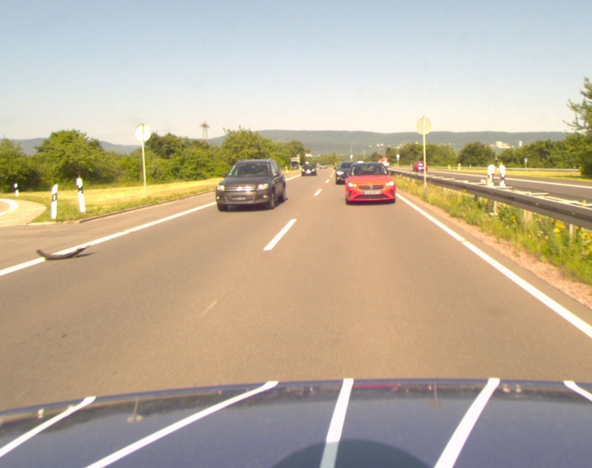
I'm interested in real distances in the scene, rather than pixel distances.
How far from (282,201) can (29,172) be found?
44596 millimetres

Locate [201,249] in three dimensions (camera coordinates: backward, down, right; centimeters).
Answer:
(-898, 26, -179)

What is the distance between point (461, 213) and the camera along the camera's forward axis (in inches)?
416

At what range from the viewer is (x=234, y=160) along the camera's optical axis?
236ft

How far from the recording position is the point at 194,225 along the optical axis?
12.2m

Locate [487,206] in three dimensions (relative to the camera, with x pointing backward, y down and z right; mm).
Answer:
(-11070, -709, 5188)

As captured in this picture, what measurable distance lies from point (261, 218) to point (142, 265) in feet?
17.8

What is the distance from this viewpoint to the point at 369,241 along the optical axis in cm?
877

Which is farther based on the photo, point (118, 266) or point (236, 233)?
point (236, 233)

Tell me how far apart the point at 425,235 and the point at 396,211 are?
13.8 ft

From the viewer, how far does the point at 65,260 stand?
8.73 metres

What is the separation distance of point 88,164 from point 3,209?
4068 centimetres

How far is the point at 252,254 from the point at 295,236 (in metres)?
1.90

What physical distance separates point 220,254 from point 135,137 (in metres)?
12.7

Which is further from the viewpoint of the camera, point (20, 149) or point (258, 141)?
point (258, 141)

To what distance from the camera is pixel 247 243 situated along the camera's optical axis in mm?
9309

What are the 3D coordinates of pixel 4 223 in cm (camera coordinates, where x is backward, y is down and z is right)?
(-1628, -52, -982)

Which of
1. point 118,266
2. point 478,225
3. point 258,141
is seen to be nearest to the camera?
point 118,266

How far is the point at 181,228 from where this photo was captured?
11777mm

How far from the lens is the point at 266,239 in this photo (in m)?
9.58

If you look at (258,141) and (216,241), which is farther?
(258,141)

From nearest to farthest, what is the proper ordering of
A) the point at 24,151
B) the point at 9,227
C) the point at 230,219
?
the point at 230,219 → the point at 9,227 → the point at 24,151

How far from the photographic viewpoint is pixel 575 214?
6511 millimetres
